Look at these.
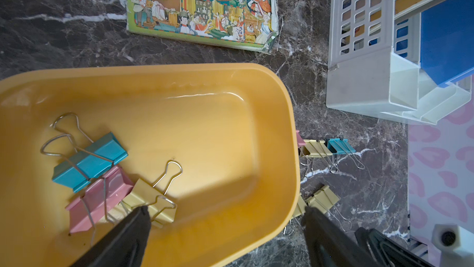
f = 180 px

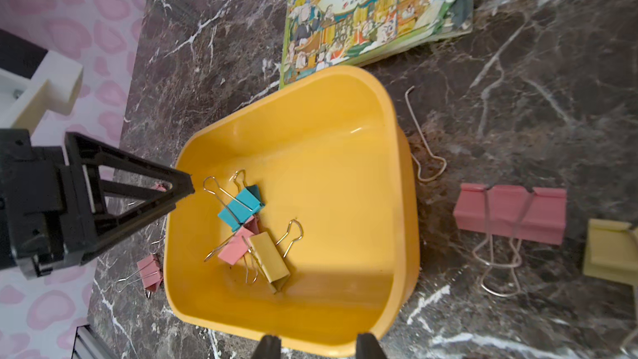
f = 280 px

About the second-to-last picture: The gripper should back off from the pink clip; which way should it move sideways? right
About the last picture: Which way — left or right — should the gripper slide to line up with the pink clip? right
